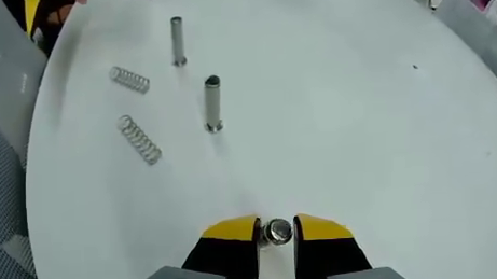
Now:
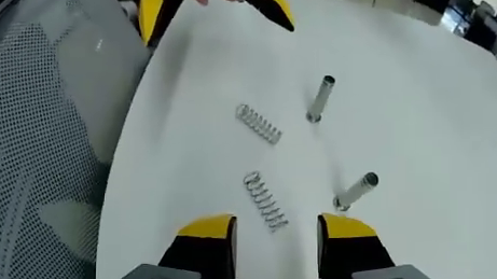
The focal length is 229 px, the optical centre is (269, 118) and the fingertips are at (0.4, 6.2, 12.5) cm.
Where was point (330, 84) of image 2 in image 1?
[179, 23]
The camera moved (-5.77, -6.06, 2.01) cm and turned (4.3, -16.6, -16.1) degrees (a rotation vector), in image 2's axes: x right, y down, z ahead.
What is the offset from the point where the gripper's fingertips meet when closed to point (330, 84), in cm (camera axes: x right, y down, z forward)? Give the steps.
Match in image 1: (179, 23)
Lens distortion: too large to triangulate
Depth by eye ≈ 20.1 cm
Right of the camera ≈ 5.5 cm
Down from the camera ≈ -3.1 cm
Offset = (right, down, depth) − fingertips = (5.5, -3.1, 20.1) − (0.4, 6.2, 12.5) = (5.1, -9.3, 7.6) cm
Between the fingers? no
